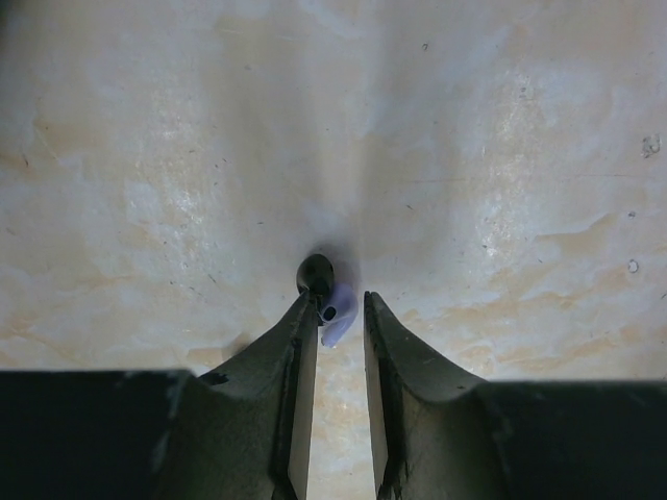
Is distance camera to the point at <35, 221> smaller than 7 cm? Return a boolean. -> false
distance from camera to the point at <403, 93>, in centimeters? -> 12.7 cm
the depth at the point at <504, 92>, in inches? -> 5.0 in
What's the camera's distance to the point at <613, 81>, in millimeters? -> 125 mm
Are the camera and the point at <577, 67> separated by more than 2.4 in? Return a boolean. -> true
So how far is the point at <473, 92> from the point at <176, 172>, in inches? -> 4.0 in
